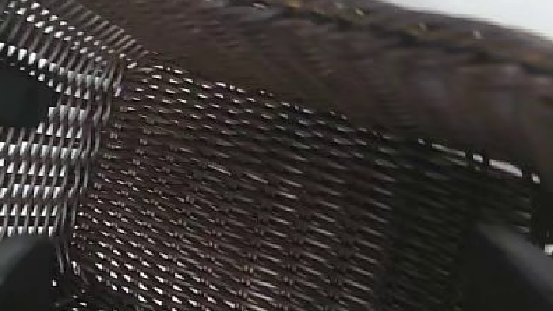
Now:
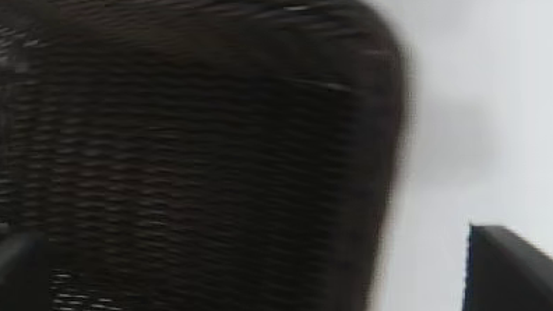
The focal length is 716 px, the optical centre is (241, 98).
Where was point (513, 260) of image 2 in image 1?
on the gripper
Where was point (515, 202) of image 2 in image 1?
out of view
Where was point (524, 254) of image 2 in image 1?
on the gripper
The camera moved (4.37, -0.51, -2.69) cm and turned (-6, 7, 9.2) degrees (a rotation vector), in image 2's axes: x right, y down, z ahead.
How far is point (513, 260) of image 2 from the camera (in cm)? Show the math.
In image 1: it moves with the camera, so can't triangulate
Depth ≈ 10.3 cm
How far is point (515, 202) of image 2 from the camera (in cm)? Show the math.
In image 1: out of view, so can't triangulate
Depth ≈ 27.6 cm
